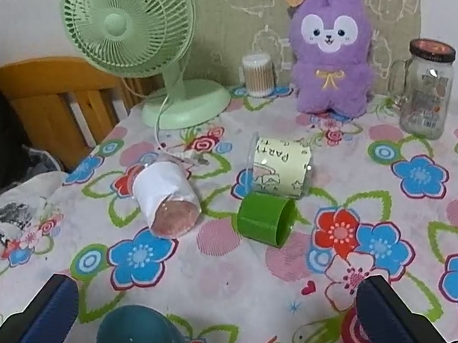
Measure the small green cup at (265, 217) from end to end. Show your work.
Actual size ≈ 5.0 cm
Endpoints: (259, 241), (272, 195)
Size in pixels = √((272 − 259)² + (241 − 195)²) = 48 px
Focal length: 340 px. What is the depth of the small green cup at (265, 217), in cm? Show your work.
Depth = focal length × actual size / size in pixels = 340 × 5.0 / 48 = 35.4 cm
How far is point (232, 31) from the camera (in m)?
0.60
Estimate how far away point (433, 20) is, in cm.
44.0
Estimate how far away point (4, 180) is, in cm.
89.0
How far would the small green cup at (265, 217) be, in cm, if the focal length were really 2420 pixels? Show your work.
Depth = focal length × actual size / size in pixels = 2420 × 5.0 / 48 = 252.1 cm
